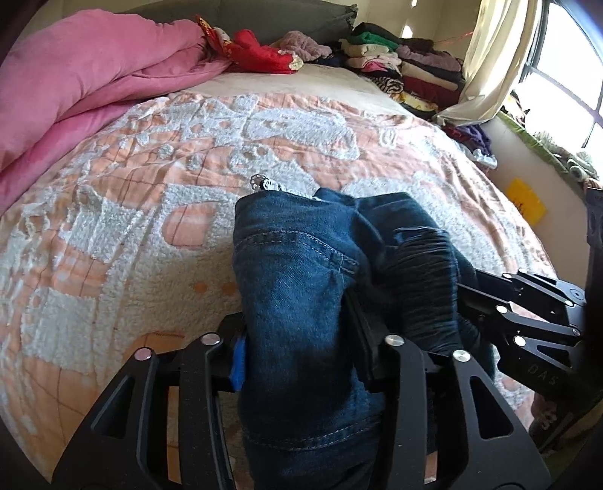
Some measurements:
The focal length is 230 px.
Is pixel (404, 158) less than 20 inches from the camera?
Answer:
Yes.
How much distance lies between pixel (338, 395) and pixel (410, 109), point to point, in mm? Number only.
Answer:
1723
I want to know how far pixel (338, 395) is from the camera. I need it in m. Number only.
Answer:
0.084
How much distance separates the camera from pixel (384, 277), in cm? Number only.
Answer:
12.3
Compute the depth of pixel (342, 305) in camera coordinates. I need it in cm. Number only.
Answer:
10.8
